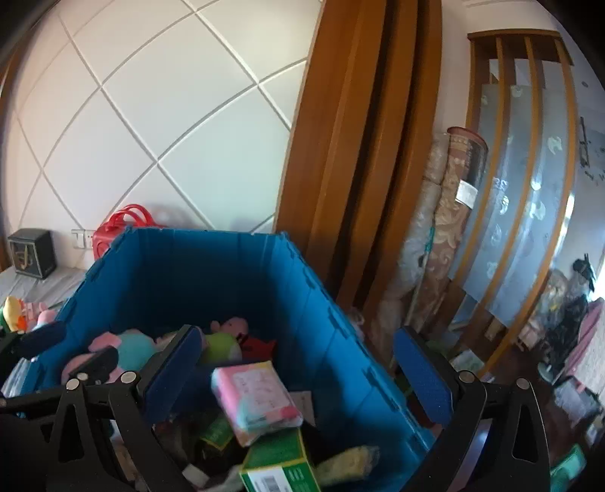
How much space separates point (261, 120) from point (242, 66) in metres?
0.212

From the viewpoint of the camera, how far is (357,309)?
3.142ft

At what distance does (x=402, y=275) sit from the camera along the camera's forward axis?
870 millimetres

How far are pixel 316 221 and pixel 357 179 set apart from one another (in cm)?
18.8

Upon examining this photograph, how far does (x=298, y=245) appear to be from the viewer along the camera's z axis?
0.771 m

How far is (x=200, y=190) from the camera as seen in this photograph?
0.706m

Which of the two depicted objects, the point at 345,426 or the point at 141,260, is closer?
the point at 345,426

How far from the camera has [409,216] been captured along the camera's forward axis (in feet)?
2.570

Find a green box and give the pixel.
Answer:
(280, 466)

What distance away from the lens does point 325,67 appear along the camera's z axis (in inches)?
20.65

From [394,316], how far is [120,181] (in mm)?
1224

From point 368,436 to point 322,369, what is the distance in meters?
0.132

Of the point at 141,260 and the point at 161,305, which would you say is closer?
the point at 141,260

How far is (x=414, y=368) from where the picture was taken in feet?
0.276

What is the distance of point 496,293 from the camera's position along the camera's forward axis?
0.769 metres

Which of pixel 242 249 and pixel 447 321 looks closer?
pixel 242 249

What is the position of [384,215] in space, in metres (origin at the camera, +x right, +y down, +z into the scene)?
(0.306, -0.147, 0.782)

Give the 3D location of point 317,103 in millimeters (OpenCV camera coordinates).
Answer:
(55, -449, 577)
